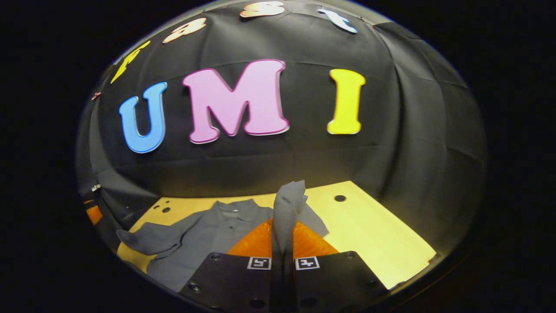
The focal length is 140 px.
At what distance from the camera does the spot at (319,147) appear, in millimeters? 462
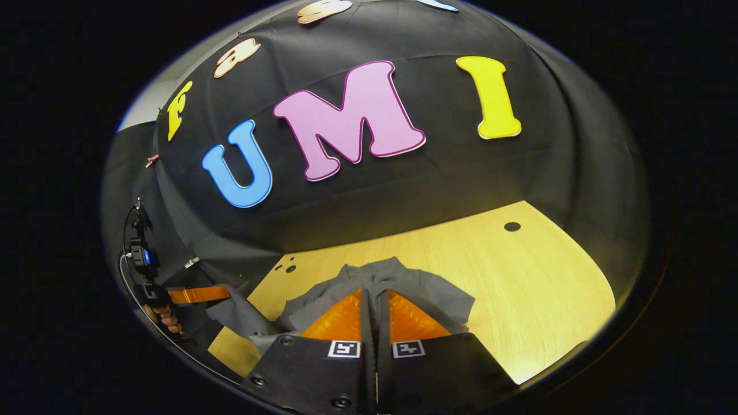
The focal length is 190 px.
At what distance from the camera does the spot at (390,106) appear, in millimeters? 385
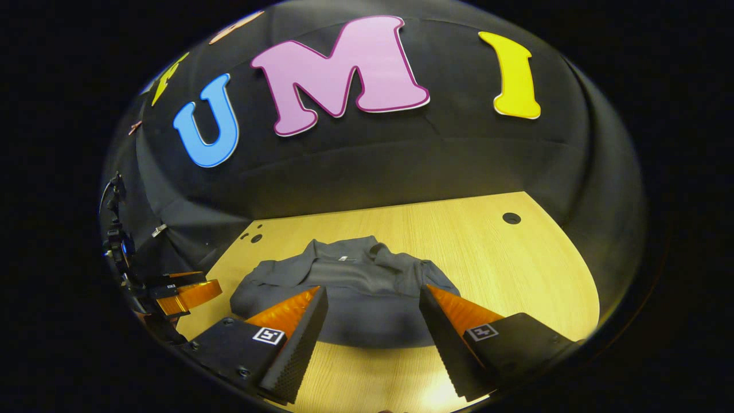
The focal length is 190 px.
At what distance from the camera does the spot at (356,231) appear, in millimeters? 510
